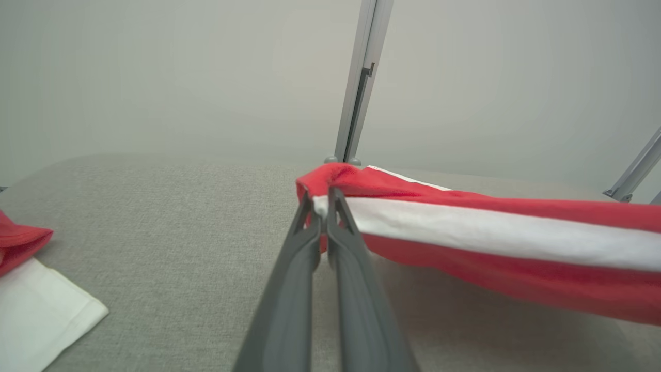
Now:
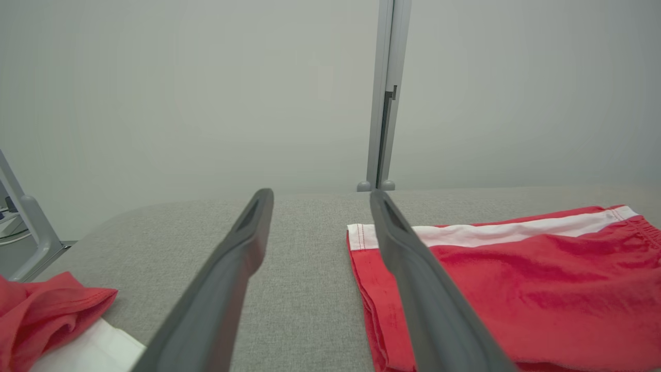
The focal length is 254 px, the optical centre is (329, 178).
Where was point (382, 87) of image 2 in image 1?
[360, 63]
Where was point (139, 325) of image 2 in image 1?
[75, 267]
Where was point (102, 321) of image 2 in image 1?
[34, 261]
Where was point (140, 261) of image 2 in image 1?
[82, 206]
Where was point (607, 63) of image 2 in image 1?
[571, 71]
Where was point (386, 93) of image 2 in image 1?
[363, 69]
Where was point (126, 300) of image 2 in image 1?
[62, 243]
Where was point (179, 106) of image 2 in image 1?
[142, 52]
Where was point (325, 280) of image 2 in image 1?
[274, 239]
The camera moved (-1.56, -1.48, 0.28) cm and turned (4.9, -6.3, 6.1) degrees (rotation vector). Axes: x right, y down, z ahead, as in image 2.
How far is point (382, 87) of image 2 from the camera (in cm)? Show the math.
Match in image 1: (360, 63)
Lens distortion: small
Corrected for the turn = (360, 63) rotated by (-4.9, 6.3, -6.1) degrees = (376, 83)
Shift in x = 376 − 382 = -6 px, too small to triangulate
Estimated depth ≈ 61.5 cm
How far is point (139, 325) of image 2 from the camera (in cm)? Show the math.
Match in image 1: (75, 267)
Lens distortion: too large to triangulate
Estimated depth ≈ 21.5 cm
